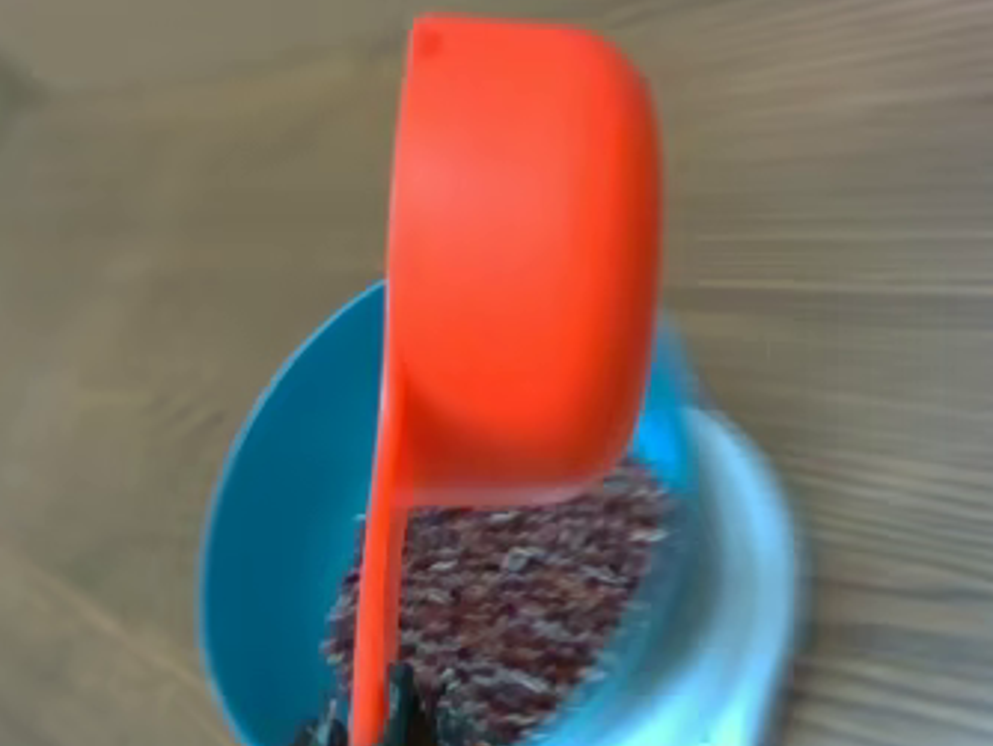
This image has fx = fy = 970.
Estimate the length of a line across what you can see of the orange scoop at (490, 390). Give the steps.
Actual span ≈ 2.9 cm
Edge pixels: (385, 382), (637, 403)
Span in the image = √((637 − 385)² + (403 − 382)²) = 253 px
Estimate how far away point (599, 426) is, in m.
0.108
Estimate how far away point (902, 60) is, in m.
0.366
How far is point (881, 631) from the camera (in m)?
0.283
